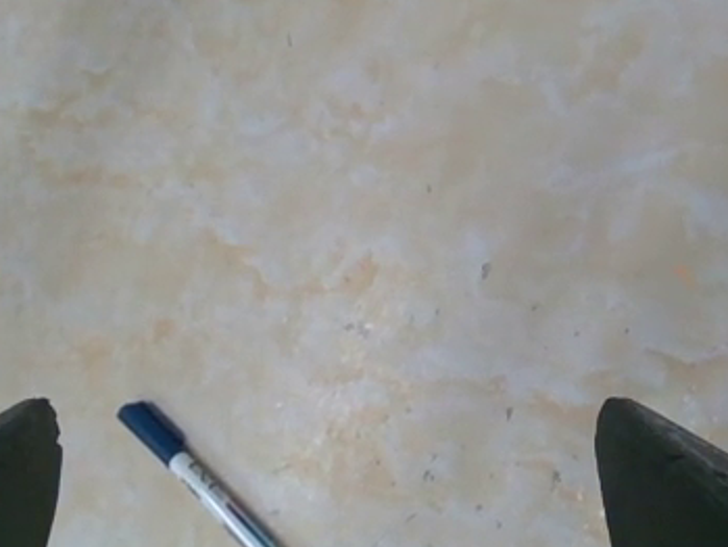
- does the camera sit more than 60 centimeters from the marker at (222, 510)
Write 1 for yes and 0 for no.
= 0
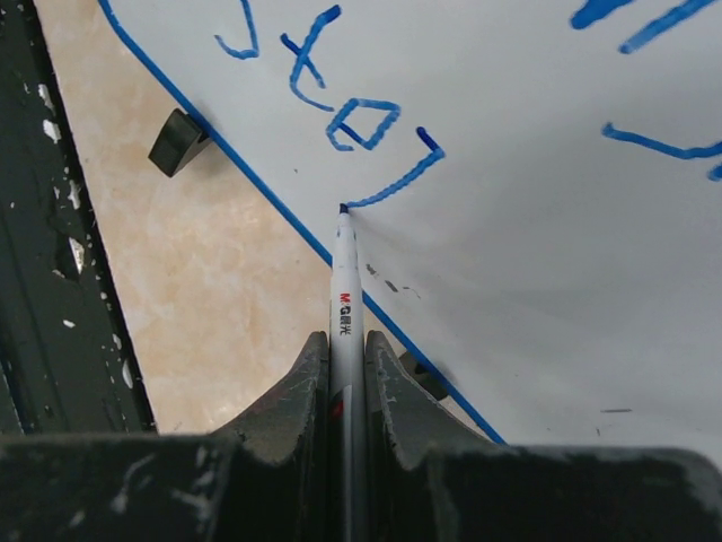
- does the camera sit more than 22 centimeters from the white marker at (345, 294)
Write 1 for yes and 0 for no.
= 0
